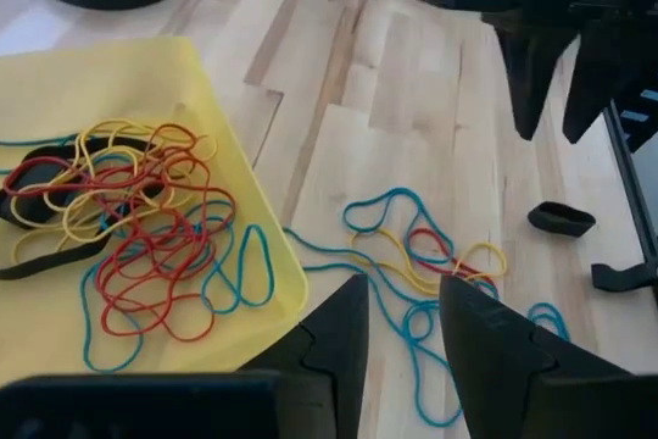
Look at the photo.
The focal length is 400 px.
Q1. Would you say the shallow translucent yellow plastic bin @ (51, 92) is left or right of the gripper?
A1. left

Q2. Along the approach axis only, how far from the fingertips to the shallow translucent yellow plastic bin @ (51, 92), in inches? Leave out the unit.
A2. 8.9

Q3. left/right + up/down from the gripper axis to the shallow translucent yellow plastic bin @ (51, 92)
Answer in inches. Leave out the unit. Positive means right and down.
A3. -10.3, -1.9

